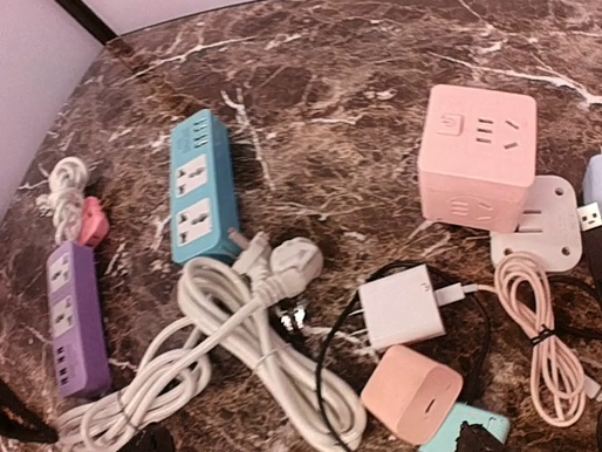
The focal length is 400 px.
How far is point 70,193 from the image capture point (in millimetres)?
405

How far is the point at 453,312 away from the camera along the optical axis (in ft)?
0.757

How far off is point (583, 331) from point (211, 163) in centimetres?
30.5

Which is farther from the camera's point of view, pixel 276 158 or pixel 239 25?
pixel 239 25

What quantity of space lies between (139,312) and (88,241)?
4.86 inches

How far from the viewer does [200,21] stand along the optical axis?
546mm

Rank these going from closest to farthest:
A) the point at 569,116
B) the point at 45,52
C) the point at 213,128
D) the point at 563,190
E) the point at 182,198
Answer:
the point at 563,190 < the point at 569,116 < the point at 182,198 < the point at 213,128 < the point at 45,52

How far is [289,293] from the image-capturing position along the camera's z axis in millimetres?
255

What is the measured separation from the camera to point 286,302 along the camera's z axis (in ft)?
0.932

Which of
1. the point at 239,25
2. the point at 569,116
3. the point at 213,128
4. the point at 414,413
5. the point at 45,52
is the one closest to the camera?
the point at 414,413

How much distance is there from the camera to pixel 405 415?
177 millimetres

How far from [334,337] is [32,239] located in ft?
1.639

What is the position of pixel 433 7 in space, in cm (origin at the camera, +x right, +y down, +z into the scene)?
(13.2, -22.2, 35.0)

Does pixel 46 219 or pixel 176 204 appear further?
pixel 46 219

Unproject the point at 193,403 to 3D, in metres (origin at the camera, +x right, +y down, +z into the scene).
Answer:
(-0.084, 0.136, 0.282)

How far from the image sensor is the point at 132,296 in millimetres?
358

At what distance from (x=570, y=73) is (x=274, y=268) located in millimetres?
280

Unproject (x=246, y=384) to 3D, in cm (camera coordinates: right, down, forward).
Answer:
(-4.0, 11.3, 27.0)

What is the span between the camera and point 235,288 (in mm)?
282

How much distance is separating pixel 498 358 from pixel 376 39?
0.307m

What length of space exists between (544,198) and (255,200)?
0.223 meters

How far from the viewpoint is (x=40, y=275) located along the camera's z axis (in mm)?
460

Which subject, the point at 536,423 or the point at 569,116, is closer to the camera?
the point at 536,423
